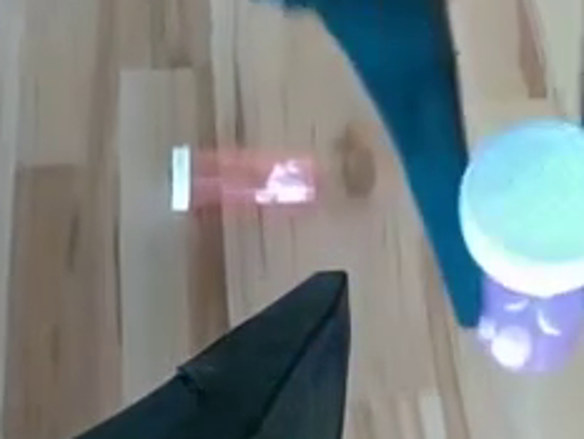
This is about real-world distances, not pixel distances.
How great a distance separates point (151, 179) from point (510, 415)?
0.635 feet

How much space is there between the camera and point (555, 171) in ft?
0.38

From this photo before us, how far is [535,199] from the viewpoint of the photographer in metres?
0.12

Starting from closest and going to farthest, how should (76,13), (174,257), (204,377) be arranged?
(204,377)
(174,257)
(76,13)

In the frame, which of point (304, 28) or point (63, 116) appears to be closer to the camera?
point (63, 116)

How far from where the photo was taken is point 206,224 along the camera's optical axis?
1.241 ft

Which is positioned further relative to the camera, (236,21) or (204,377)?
(236,21)

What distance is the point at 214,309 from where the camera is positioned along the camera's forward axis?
0.36 meters

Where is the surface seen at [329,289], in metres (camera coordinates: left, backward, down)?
(-0.005, -0.099, 0.008)

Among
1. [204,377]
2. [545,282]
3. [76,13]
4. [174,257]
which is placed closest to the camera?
[204,377]

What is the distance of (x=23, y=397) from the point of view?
345 millimetres

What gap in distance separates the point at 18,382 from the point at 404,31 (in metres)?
0.26

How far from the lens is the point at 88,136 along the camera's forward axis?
0.39m

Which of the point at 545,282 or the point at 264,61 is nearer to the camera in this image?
the point at 545,282

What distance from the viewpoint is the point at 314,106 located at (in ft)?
1.33

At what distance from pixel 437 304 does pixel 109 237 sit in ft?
0.49

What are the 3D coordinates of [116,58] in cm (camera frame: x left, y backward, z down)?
(8.2, -40.5, -7.8)

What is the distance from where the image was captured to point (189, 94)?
401 mm

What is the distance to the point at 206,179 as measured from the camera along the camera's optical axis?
15.19 inches

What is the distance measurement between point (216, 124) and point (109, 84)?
0.05 m

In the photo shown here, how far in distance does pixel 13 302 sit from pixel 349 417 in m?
0.15

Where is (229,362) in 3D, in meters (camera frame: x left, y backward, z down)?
(0.005, -0.079, 0.013)

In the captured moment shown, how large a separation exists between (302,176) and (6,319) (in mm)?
136
